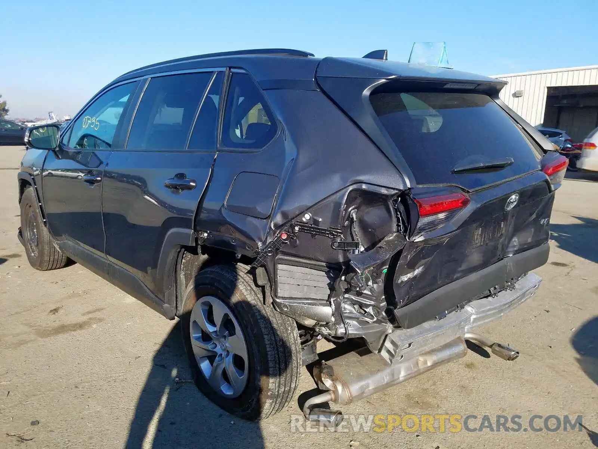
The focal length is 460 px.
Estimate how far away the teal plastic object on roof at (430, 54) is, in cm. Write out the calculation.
Endpoints: (408, 61), (452, 67)
Physical size ≈ 40.0 cm
Apparent size = √((452 − 408)² + (67 − 61)²) = 44 px
Depth = focal length × physical size ÷ apparent size = 460 × 40.0 ÷ 44 = 418.2 cm
